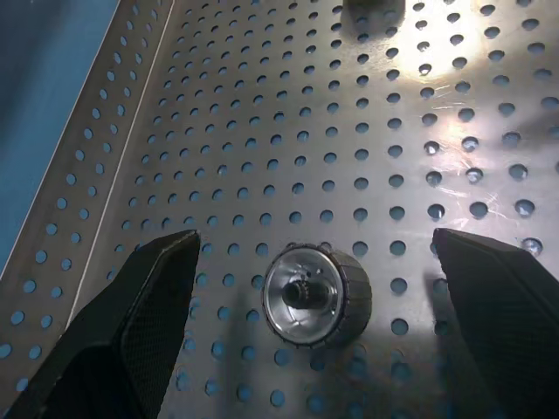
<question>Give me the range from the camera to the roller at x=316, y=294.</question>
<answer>11.1cm</answer>
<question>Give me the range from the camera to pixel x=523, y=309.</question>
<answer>6.5cm</answer>
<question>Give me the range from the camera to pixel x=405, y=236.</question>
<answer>13.3cm</answer>
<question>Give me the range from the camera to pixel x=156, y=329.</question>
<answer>6.9cm</answer>
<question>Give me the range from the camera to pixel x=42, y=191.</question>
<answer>17.4cm</answer>
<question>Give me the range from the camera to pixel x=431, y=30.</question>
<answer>16.8cm</answer>
